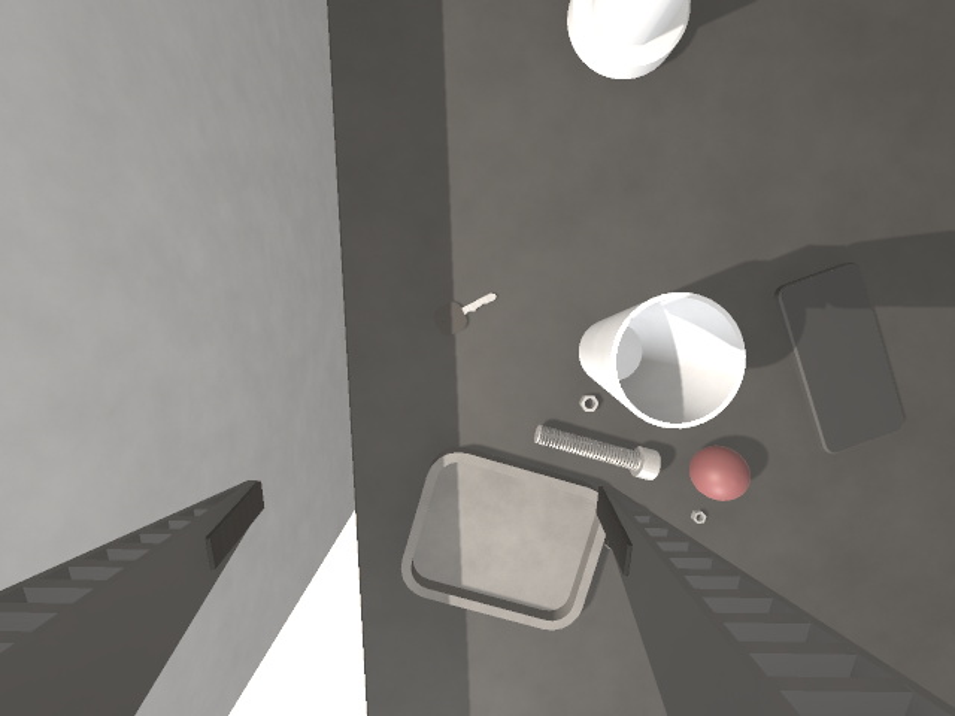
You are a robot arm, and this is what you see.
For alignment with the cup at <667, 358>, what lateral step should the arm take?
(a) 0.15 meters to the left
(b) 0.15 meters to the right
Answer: b
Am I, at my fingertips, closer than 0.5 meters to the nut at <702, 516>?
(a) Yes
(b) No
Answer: a
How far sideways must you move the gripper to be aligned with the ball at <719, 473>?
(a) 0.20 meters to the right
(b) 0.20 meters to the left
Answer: a
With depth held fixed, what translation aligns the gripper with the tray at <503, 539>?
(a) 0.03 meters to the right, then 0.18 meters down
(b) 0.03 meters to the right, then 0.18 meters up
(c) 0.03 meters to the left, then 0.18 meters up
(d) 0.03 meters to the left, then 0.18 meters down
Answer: a
